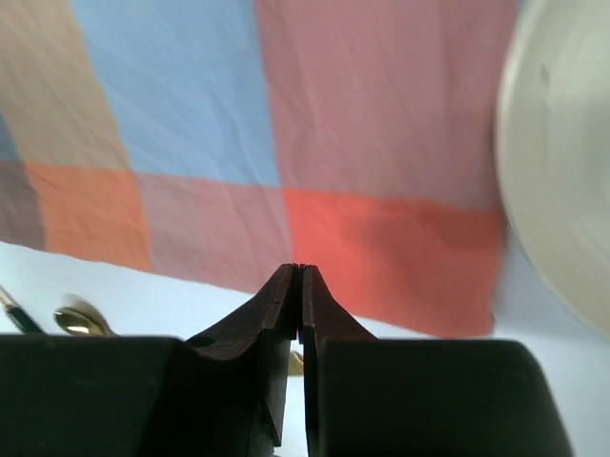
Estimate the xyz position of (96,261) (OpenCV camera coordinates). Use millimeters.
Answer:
(-160, 26, 274)

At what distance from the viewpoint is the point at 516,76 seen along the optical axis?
132mm

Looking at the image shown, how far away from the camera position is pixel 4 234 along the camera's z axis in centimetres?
30.5

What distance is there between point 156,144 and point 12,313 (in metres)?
0.297

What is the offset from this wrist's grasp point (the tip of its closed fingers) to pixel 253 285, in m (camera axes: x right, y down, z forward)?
(-0.030, 0.017, 0.075)

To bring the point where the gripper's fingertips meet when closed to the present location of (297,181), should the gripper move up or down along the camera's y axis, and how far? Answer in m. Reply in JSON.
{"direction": "up", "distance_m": 0.040}

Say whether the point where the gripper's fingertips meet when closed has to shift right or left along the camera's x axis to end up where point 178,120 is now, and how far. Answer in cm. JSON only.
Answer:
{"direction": "left", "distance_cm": 6.2}

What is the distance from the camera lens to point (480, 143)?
14.7 centimetres

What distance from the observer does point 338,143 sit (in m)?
0.165

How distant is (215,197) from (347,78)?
0.099m

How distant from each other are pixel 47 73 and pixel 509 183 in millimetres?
246

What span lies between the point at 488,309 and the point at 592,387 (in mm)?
61

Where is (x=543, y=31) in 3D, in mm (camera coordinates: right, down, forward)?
(78, -65, 124)

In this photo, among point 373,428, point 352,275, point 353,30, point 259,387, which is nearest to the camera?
point 373,428

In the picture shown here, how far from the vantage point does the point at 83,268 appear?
290 millimetres

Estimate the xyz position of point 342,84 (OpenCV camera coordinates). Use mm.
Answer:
(12, -58, 152)

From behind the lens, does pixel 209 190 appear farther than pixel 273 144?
Yes

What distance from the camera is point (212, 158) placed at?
0.632 ft

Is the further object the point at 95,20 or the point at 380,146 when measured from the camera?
the point at 95,20

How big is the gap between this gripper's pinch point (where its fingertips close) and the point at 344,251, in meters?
0.043

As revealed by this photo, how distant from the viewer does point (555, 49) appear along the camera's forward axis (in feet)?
0.411

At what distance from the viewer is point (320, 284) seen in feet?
0.395

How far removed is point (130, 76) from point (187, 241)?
0.096 metres

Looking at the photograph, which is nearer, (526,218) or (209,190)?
(526,218)

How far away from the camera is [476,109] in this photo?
5.59 inches

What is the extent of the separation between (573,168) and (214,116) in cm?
15.4

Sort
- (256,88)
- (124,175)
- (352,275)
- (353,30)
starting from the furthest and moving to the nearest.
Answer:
1. (124,175)
2. (352,275)
3. (256,88)
4. (353,30)
